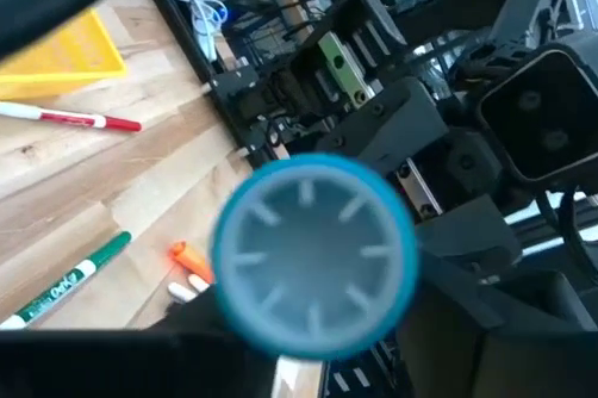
<question>In the frame, are the jaws right or left of the green marker at (87,267)?</question>
<answer>right</answer>
<question>Is the gripper to the left or right of the pink marker at (2,107) in the image?</question>
<answer>right</answer>
<question>For the green marker at (87,267) to reach the pink marker at (2,107), which vertical direction in the image does it need to move?</question>
<answer>up</answer>
